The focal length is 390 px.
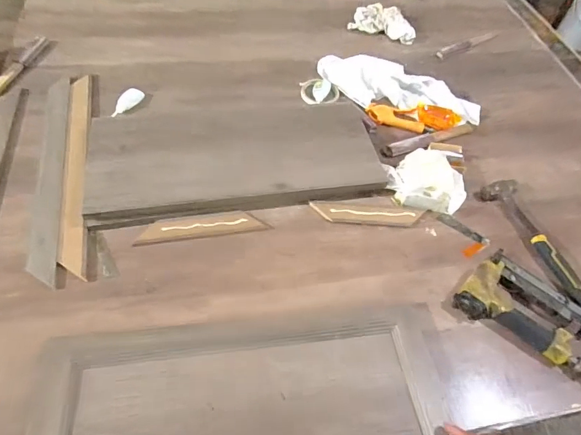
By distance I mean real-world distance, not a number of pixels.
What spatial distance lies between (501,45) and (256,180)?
841mm

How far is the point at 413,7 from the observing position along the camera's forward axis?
46.52 inches

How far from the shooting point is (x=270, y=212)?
0.735 m

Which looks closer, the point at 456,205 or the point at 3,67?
the point at 456,205

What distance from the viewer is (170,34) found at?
0.977m

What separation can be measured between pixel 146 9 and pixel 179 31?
4.16 inches

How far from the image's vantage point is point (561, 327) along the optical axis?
0.628 meters

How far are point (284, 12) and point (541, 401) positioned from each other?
3.387 feet

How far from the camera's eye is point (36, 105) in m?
0.832

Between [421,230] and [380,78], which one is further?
[380,78]

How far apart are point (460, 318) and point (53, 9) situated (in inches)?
44.32

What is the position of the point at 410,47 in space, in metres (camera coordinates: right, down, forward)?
(0.327, -0.464, 1.075)

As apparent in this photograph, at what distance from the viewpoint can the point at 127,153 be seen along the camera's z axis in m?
0.723

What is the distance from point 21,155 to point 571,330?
1.022 metres

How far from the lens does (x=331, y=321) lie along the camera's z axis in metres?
0.639

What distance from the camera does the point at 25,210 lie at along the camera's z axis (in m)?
0.699

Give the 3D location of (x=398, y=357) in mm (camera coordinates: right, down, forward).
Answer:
(161, 209, 587)

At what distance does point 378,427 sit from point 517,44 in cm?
106.0

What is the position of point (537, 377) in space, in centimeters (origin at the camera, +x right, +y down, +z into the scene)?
(37.3, 24.2, 59.7)

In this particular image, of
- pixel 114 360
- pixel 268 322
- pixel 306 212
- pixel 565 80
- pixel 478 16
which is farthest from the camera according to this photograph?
pixel 478 16

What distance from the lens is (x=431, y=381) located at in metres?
0.564

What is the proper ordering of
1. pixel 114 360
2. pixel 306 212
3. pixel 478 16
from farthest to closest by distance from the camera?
1. pixel 478 16
2. pixel 306 212
3. pixel 114 360
